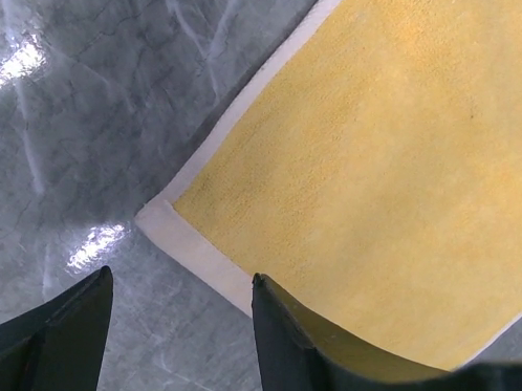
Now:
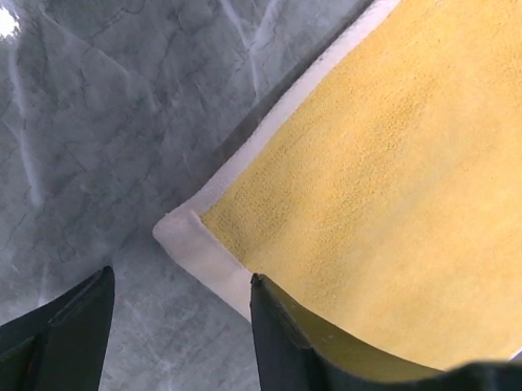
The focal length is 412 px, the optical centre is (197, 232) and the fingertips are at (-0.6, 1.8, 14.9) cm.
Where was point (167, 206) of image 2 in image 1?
[147, 193]
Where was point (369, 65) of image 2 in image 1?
[306, 71]
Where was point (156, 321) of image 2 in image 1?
[146, 296]
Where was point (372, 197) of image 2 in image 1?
[324, 183]
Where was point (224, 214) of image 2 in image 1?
[194, 202]
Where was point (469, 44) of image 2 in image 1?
[392, 50]
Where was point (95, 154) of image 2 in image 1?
[85, 149]
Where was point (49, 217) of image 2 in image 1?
[50, 203]
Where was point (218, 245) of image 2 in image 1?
[192, 230]
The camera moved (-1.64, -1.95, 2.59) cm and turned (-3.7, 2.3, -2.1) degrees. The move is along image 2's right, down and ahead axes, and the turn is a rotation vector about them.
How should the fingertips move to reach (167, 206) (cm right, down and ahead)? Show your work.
In image 1: (147, 193)
Lens distortion: small
With the camera's turn undone = (147, 193) rotated by (3.7, -2.3, 2.1) degrees = (132, 164)
Shift in y = 164 - 206 = -42 px
Pixels from centre = 164 - 232 = -68 px
Depth = (focal length × move down - pixels from centre × move ahead) / shift = (412 × (-1.95) - (-68) × 2.59) / (-42) = (-803.4 - (-176.12)) / (-42) = -627.28 / (-42) = 14.9 cm
Right of the camera = (x - centre x) × depth / focal length = (167 - 197) × 14.9 / 412 = -1.1 cm
Down from the camera = (y - centre y) × depth / focal length = (206 - 232) × 14.9 / 412 = -0.9 cm
Offset = (right, down, depth) - fingertips = (-1.1, -0.9, 14.9) - (-0.6, 1.8, 14.9) = (-0.5, -2.7, 0.0) cm
Between the fingers? no
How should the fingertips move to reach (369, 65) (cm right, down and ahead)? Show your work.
In image 1: (306, 71)
Lens distortion: small
With the camera's turn undone = (306, 71) rotated by (3.7, -2.3, 2.1) degrees = (298, 45)
Shift in x = 298 - 369 = -71 px
Pixels from centre = 298 - 197 = 101 px
Depth = (focal length × move right - pixels from centre × move ahead) / shift = (412 × (-1.64) - 101 × 2.59) / (-71) = (-675.68 - 261.59) / (-71) = -937.27 / (-71) = 13.2 cm
Right of the camera = (x - centre x) × depth / focal length = (369 - 197) × 13.2 / 412 = 5.5 cm
Down from the camera = (y - centre y) × depth / focal length = (65 - 232) × 13.2 / 412 = -5.4 cm
Offset = (right, down, depth) - fingertips = (5.5, -5.4, 13.2) - (-0.6, 1.8, 14.9) = (6.1, -7.2, -1.7) cm
Between the fingers? no
